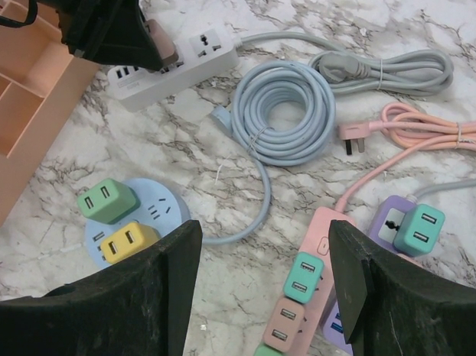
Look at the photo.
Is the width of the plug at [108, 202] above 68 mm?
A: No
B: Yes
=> A
